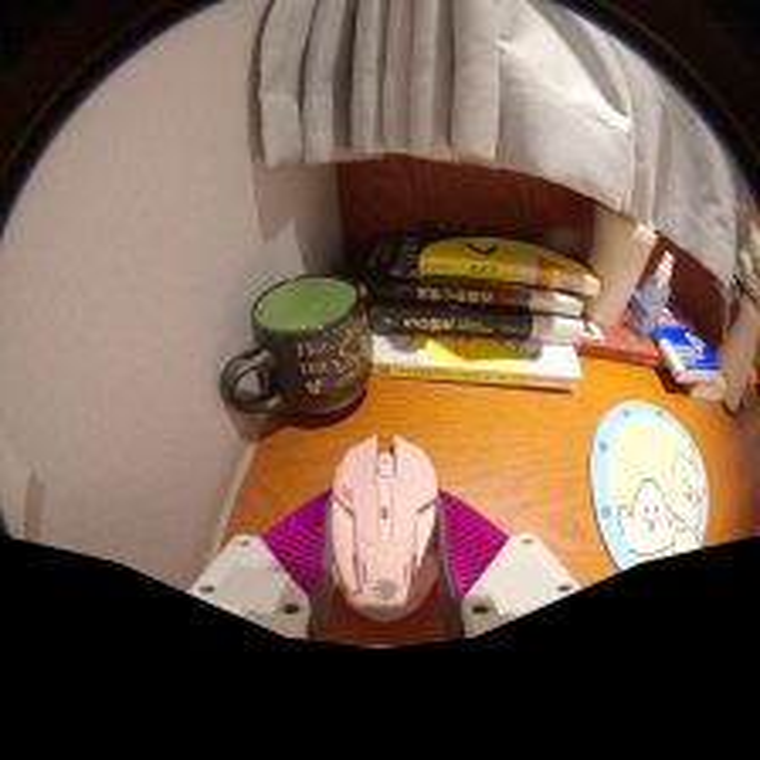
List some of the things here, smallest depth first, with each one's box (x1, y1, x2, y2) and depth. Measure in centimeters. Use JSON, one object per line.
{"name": "black mug", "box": [221, 275, 373, 414], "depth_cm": 18.7}
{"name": "book", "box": [421, 238, 601, 295], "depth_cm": 26.8}
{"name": "book", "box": [373, 336, 584, 390], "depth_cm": 27.0}
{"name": "book", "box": [370, 302, 584, 346], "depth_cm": 27.8}
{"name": "book", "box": [577, 309, 665, 366], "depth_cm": 28.3}
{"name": "book", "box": [353, 234, 584, 316], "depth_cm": 29.2}

